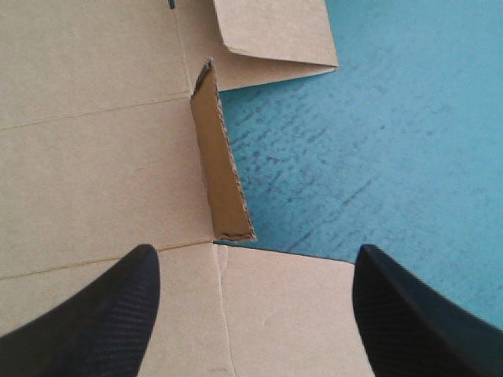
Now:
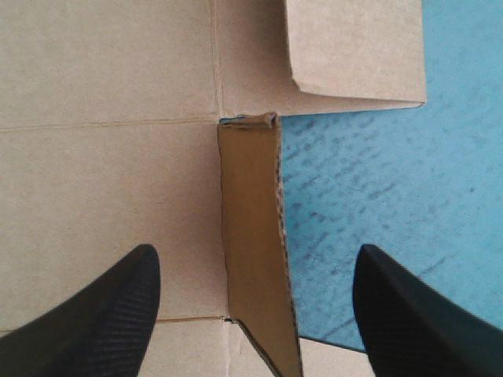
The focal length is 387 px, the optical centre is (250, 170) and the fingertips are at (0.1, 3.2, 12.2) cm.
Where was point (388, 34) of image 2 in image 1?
[296, 17]
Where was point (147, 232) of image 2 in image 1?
[148, 183]
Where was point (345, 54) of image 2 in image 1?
[262, 30]
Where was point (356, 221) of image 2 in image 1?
[301, 159]
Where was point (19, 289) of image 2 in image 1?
[59, 237]
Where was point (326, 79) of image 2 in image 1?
[249, 46]
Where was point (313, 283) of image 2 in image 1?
[276, 210]
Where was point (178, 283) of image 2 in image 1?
[175, 219]
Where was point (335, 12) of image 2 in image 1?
[251, 3]
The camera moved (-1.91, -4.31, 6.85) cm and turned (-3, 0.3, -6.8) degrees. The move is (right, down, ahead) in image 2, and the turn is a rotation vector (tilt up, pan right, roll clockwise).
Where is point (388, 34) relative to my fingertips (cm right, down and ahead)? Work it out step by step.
In image 1: (296, 17)
Lens distortion: small
Without the rotation = (296, 17) rotated by (3, -0.3, 6.8) degrees = (314, 0)
Parallax in x = 314 - 388 = -74 px
Pixels from centre = 314 - 250 = 64 px
Depth = (focal length × move right - pixels from centre × move ahead) / parallax = (387 × (-1.91) - 64 × 6.85) / (-74) = (-739.17 - 438.4) / (-74) = -1177.57 / (-74) = 15.9 cm
Right of the camera = (x - centre x) × depth / focal length = (388 - 250) × 15.9 / 387 = 5.7 cm
Down from the camera = (y - centre y) × depth / focal length = (34 - 170) × 15.9 / 387 = -5.6 cm
Offset = (right, down, depth) - fingertips = (5.7, -5.6, 15.9) - (0.1, 3.2, 12.2) = (5.6, -8.8, 3.7) cm
Between the fingers? no
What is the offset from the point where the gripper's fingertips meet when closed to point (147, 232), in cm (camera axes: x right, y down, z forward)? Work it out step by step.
In image 1: (148, 183)
Lens distortion: small
Without the rotation = (148, 183) rotated by (3, -0.3, 6.8) degrees = (146, 150)
Parallax in y = 150 - 232 = -82 px
Pixels from centre = 150 - 170 = -20 px
Depth = (focal length × move down - pixels from centre × move ahead) / parallax = (387 × (-4.31) - (-20) × 6.85) / (-82) = (-1667.97 - (-137)) / (-82) = -1530.97 / (-82) = 18.7 cm
Right of the camera = (x - centre x) × depth / focal length = (147 - 250) × 18.7 / 387 = -5.0 cm
Down from the camera = (y - centre y) × depth / focal length = (232 - 170) × 18.7 / 387 = 3.0 cm
Offset = (right, down, depth) - fingertips = (-5.0, 3.0, 18.7) - (0.1, 3.2, 12.2) = (-5.1, -0.2, 6.5) cm
Between the fingers? no
